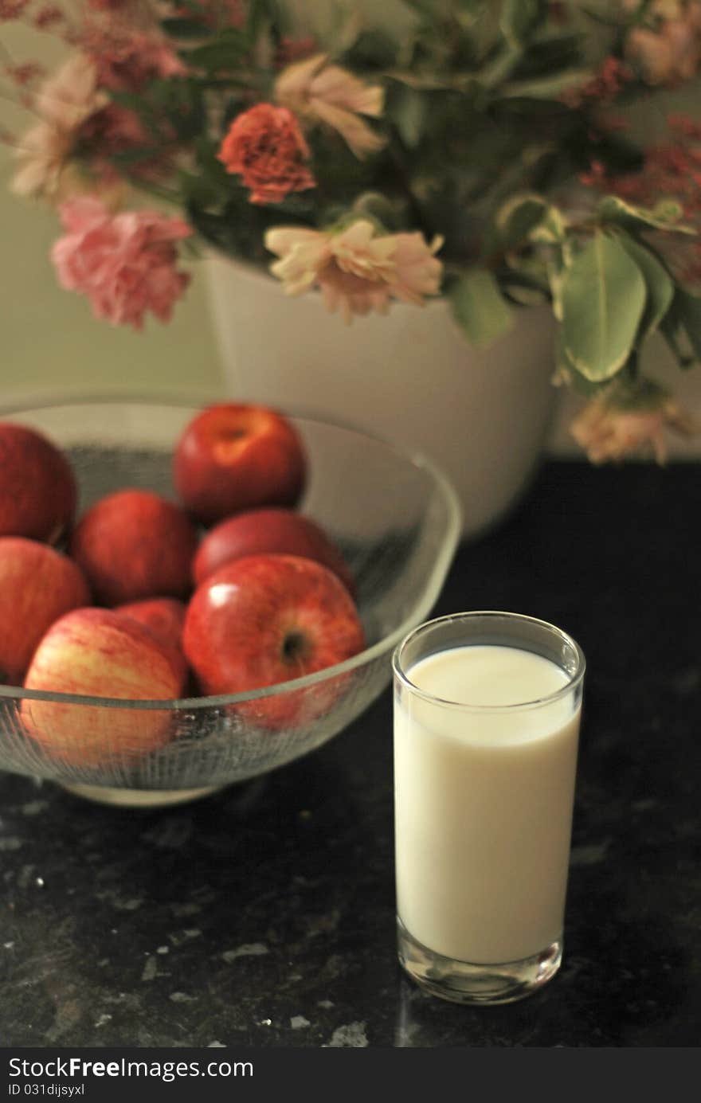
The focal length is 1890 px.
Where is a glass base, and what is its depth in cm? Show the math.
Position in the image: (475, 976)
Endpoints: (401, 963), (549, 979)
Apparent size = sqrt((549 - 401)^2 + (979 - 963)^2) = 149 px
Actual size: about 5.5 cm
Distance = focal length * actual size / apparent size = 1890 * 5.5 / 149 = 69.8 cm
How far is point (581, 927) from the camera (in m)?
0.726
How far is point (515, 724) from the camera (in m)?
0.650
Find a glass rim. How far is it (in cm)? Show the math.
Position in the image: (489, 708)
Endpoints: (392, 659), (584, 666)
Apparent size = sqrt((584 - 392)^2 + (666 - 659)^2) = 192 px
Actual size: about 6.7 cm
Distance = focal length * actual size / apparent size = 1890 * 6.7 / 192 = 66.0 cm
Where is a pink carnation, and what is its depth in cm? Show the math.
Position in the image: (355, 267)
Endpoints: (268, 247), (442, 275)
Apparent size = sqrt((442 - 268)^2 + (275 - 247)^2) = 176 px
Actual size: about 7.0 cm
Distance = focal length * actual size / apparent size = 1890 * 7.0 / 176 = 75.2 cm
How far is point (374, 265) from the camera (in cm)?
74.1
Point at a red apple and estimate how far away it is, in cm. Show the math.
Position in the image: (271, 632)
Endpoints: (182, 641), (359, 621)
Apparent size = sqrt((359 - 182)^2 + (641 - 621)^2) = 178 px
Actual size: about 7.0 cm
Distance = focal length * actual size / apparent size = 1890 * 7.0 / 178 = 74.3 cm
